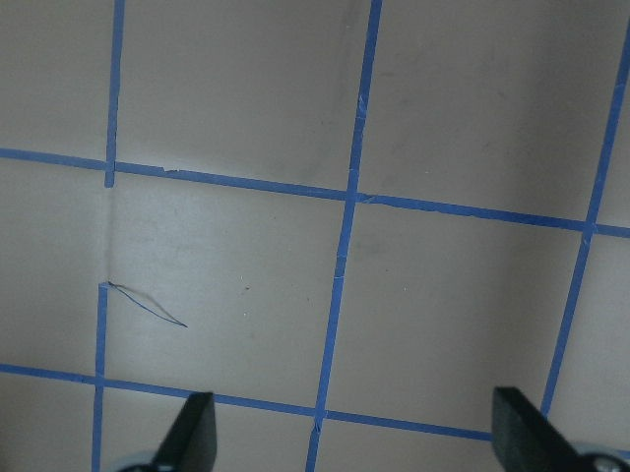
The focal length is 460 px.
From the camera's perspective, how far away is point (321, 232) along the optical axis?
0.47m

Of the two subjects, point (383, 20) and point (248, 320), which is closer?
point (383, 20)

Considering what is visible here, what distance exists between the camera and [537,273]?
465 millimetres

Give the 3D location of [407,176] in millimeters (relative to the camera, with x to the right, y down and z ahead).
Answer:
(89, -59, 454)

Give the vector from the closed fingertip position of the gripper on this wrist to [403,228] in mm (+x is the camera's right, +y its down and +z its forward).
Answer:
(75, -65, 303)

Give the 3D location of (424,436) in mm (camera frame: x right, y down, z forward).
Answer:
(118, 220, 502)

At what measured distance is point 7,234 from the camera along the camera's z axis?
483mm

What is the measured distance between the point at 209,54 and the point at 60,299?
0.995ft

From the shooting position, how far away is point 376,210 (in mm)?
461

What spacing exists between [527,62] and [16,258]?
55.5 cm

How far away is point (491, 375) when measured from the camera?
0.49m

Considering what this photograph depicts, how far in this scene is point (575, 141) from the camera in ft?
1.45

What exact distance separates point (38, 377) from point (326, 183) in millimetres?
387

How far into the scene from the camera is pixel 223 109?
0.45 metres

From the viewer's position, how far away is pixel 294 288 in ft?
1.57

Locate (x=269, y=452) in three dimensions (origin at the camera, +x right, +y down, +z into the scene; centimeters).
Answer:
(-5.4, 24.4, 51.4)

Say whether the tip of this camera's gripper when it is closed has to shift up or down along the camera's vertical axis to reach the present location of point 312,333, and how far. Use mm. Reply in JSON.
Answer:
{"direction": "down", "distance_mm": 47}

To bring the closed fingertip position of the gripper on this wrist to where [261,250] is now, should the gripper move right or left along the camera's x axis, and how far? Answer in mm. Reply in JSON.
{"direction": "left", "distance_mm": 69}

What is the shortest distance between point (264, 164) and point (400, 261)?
16.9 centimetres

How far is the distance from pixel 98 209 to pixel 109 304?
102mm

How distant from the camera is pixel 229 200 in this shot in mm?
466

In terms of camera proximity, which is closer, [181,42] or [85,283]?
[181,42]

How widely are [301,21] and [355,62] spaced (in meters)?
0.06

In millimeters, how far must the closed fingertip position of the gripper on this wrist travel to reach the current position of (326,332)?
329

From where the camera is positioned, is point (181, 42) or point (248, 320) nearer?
point (181, 42)
